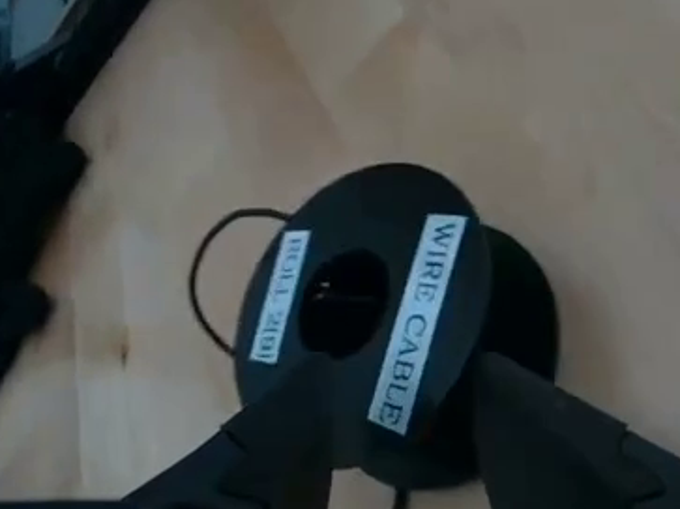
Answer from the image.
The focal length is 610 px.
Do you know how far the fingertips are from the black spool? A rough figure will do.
4cm
